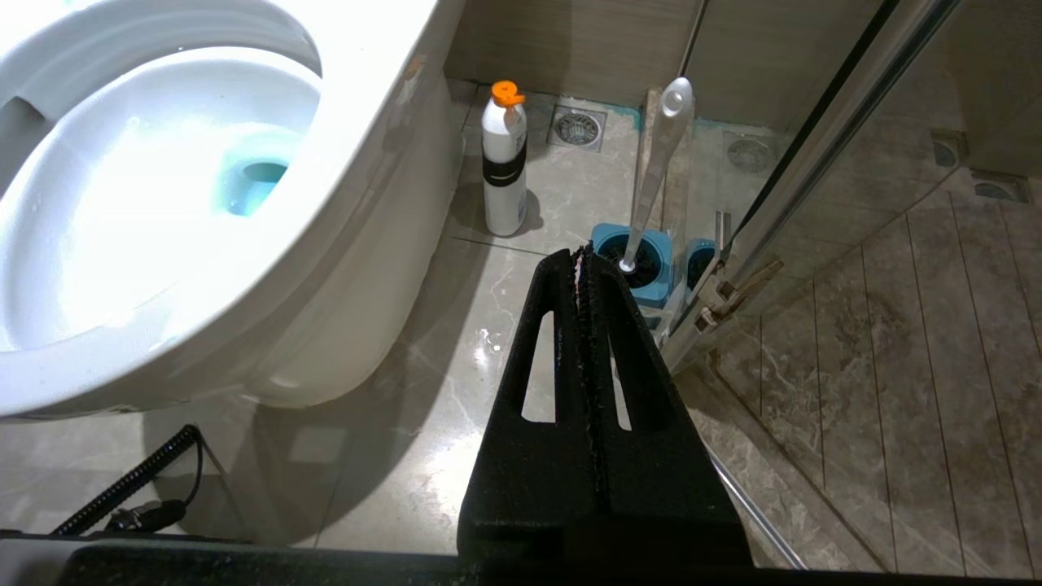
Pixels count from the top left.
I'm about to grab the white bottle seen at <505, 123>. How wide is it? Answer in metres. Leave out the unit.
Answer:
0.06
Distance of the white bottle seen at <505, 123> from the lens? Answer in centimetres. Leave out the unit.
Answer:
64
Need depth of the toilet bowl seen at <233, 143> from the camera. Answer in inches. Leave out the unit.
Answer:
24
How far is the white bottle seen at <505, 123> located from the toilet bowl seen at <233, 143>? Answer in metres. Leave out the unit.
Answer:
0.32
